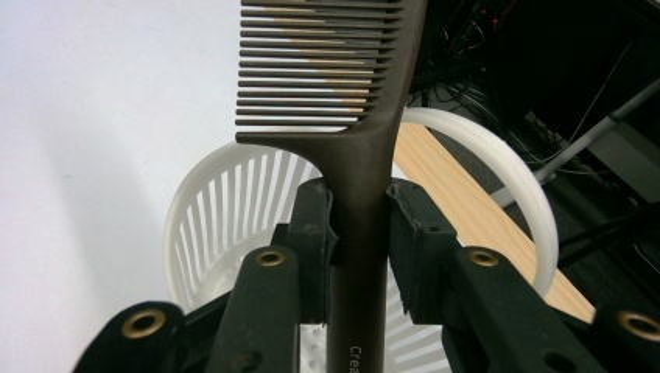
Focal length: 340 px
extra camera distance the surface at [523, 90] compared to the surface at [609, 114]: 10.6 inches
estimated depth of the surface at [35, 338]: 6.1 inches
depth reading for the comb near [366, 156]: 3.5 inches
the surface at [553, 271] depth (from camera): 4.0 inches
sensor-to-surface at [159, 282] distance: 7.3 inches
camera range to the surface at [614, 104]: 48.8 inches
